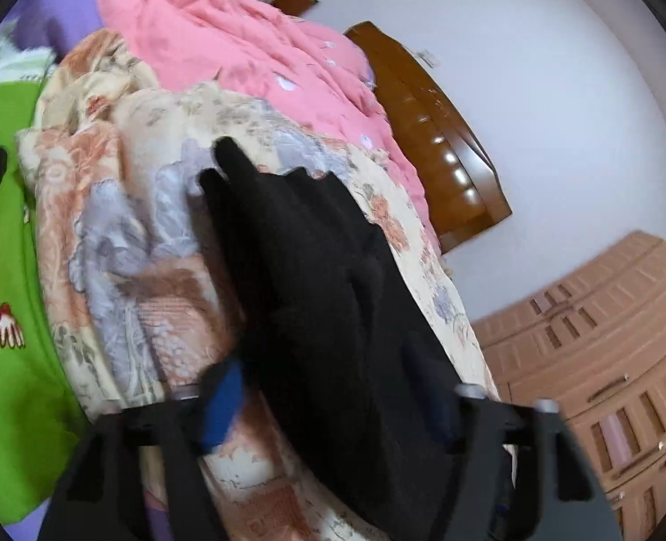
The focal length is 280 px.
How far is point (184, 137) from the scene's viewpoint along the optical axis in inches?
4.11

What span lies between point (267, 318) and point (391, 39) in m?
2.18

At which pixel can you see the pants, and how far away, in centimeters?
(312, 288), 9.7 centimeters

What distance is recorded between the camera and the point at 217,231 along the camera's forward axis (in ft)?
0.35

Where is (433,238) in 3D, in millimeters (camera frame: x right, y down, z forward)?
(533, -172, 1392)

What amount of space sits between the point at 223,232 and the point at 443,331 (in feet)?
1.12

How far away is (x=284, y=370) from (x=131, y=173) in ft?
0.34

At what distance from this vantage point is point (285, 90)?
0.40 m

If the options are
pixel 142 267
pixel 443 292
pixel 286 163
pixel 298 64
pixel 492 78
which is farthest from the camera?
pixel 492 78

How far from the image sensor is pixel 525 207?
4.813ft

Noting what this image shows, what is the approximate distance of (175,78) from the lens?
18.9 centimetres

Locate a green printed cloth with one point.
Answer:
[5, 333]

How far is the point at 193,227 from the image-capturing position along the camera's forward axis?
9.9 cm

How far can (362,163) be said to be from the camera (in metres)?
0.36

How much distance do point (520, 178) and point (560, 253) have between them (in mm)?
590

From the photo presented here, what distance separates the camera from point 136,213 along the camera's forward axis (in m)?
0.09

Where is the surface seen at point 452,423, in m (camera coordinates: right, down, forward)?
(0.034, 0.043, 0.063)

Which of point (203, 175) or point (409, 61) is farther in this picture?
point (409, 61)

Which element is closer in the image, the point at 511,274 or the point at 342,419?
the point at 342,419
